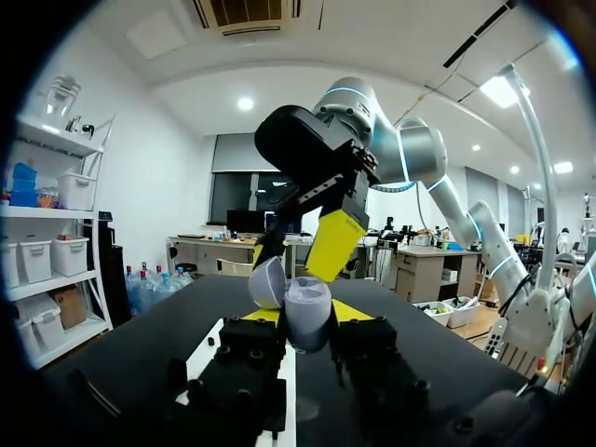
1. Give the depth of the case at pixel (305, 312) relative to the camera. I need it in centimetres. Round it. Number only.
9
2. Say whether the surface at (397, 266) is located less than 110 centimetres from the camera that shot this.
no
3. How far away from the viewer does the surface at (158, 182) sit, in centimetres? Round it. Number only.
193
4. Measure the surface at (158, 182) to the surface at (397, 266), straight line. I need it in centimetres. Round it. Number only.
303
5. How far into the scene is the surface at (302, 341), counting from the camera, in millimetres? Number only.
93
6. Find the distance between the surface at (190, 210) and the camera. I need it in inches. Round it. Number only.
109
